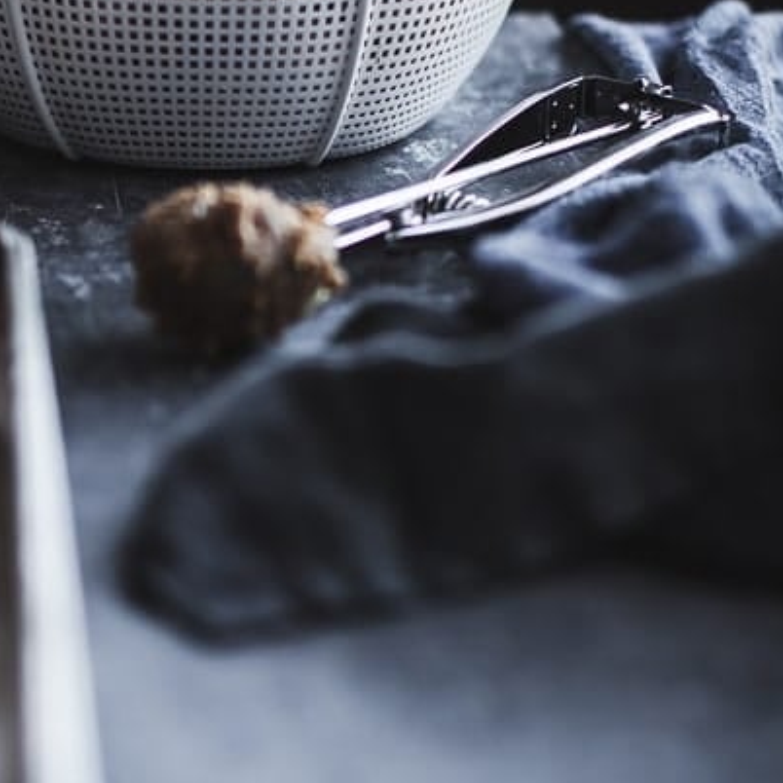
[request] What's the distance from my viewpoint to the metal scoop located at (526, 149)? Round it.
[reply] Maybe 78 cm.
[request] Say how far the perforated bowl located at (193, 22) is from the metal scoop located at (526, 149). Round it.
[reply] Around 10 cm.
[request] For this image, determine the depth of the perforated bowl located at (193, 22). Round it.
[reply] Roughly 75 cm from the viewpoint.
